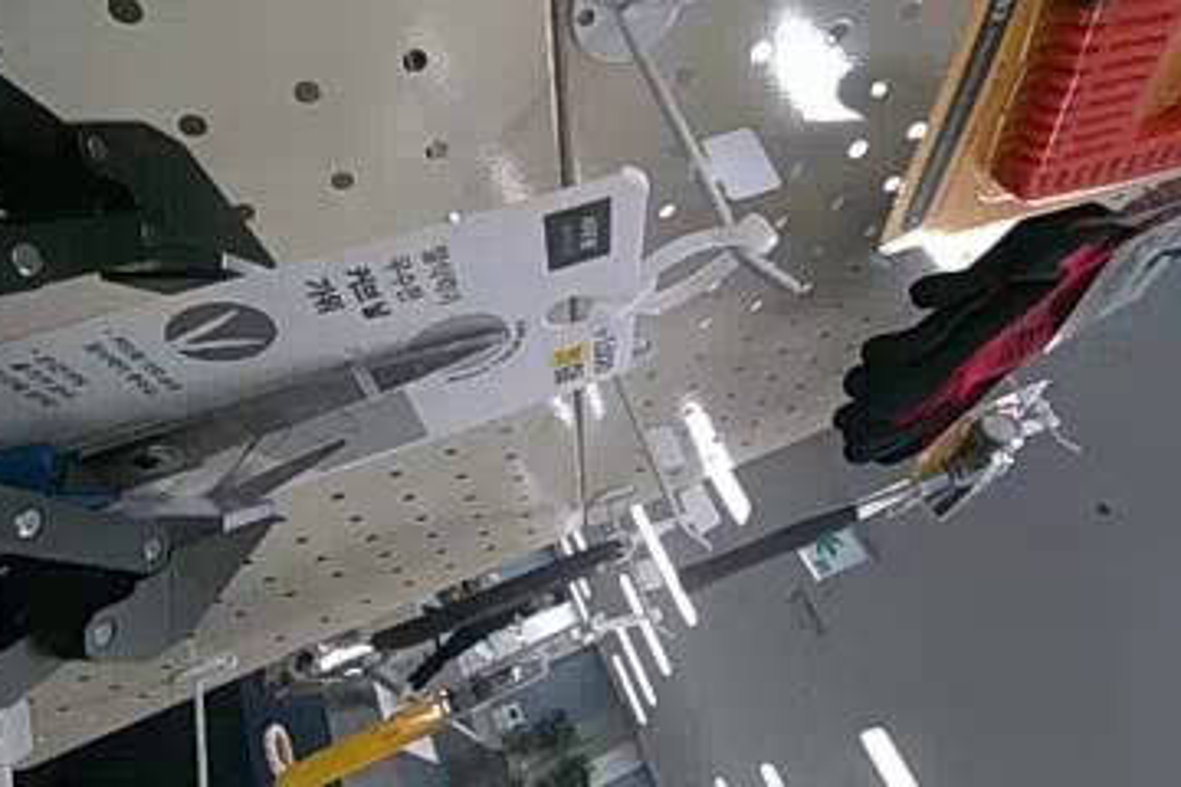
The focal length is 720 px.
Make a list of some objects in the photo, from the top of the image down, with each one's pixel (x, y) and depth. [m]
black and red glove: [1002, 313], 0.320 m
metal pegboard hook: [201, 670], 0.443 m
yellow handled tool: [378, 742], 0.403 m

